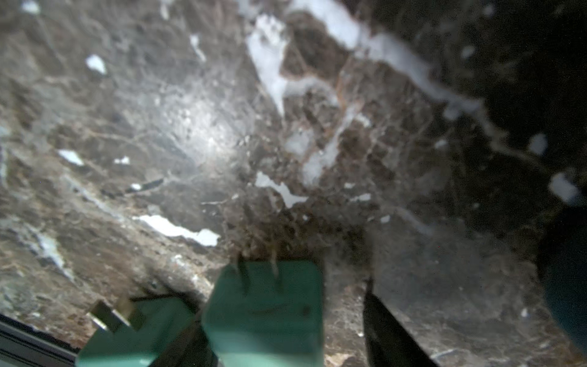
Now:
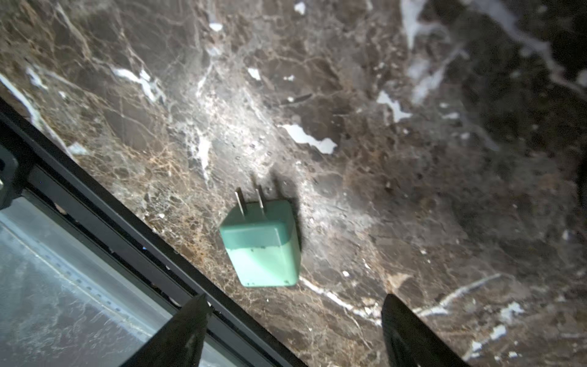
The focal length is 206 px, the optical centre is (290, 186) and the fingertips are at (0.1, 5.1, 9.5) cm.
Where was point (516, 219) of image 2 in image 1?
[464, 300]
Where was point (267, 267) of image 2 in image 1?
out of view
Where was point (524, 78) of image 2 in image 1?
[454, 148]
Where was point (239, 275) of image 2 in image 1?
out of view
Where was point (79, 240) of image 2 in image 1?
out of view
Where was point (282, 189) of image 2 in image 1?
[169, 284]
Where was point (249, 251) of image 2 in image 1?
out of view
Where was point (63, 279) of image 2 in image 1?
out of view
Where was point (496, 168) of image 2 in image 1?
[432, 252]
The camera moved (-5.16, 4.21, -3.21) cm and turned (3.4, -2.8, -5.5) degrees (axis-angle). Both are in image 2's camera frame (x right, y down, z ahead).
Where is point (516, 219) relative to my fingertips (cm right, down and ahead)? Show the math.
Same point in image 1: (464, 300)
Lens distortion: small
Without the rotation = (464, 300) rotated by (-3.4, 2.8, 5.5) degrees = (476, 340)
Shift in y = 340 - 219 = 121 px
Pixels from centre = 340 - 186 = 154 px
Depth = (focal length * move down - pixels from centre * move ahead) / shift = (206 * 4.21 - 154 * (-3.21)) / 121 = (867.26 - (-494.34)) / 121 = 1361.6 / 121 = 11.3 cm
Right of the camera = (x - centre x) * depth / focal length = (516 - 290) * 11.3 / 206 = 12.4 cm
Down from the camera = (y - centre y) * depth / focal length = (219 - 186) * 11.3 / 206 = 1.8 cm
From the fingertips = (right, down, depth) - fingertips = (12.4, 1.8, 11.3) - (0.1, 5.1, 9.5) = (12.3, -3.3, 1.8) cm
Between the fingers? no
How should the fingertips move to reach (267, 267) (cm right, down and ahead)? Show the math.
Same point in image 1: out of view, so can't triangulate
Depth by eye ~ 12.2 cm
Right of the camera ~ -1.4 cm
Down from the camera ~ 4.5 cm
From the fingertips = (right, down, depth) - fingertips = (-1.4, 4.5, 12.2) - (0.1, 5.1, 9.5) = (-1.5, -0.6, 2.7) cm
Between the fingers? no
